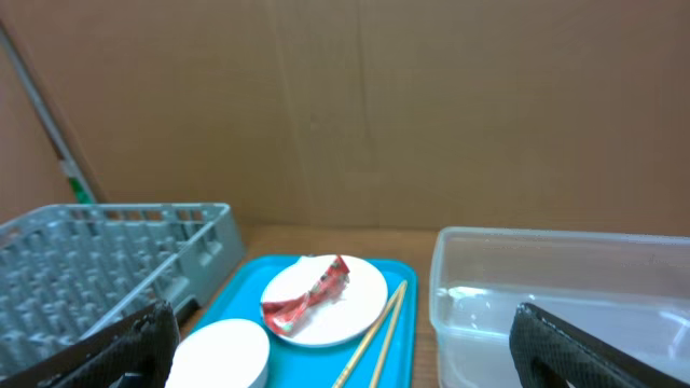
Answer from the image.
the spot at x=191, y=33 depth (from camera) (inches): 25
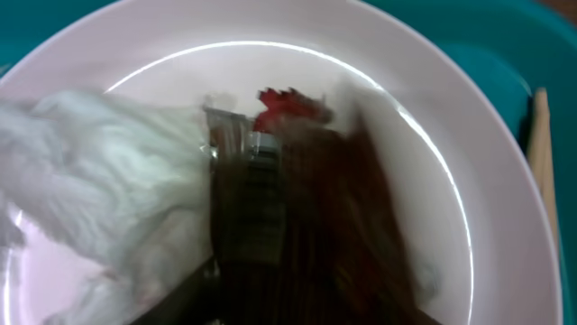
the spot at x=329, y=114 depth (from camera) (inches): 4
